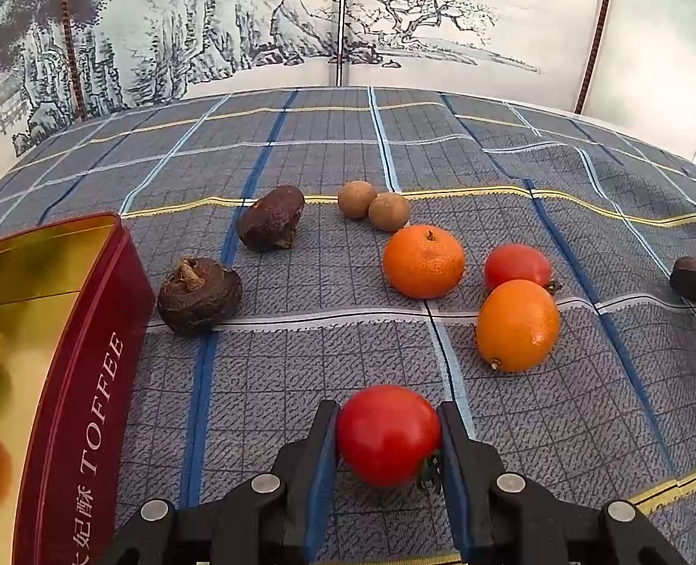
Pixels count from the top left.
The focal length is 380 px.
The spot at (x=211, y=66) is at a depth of 21.8 inches.
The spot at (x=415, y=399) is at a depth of 4.1 inches.
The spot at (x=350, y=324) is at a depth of 6.7 inches.
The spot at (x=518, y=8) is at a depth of 19.8 inches.
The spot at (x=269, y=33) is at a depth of 21.1 inches.
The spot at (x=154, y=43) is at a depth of 19.5 inches.
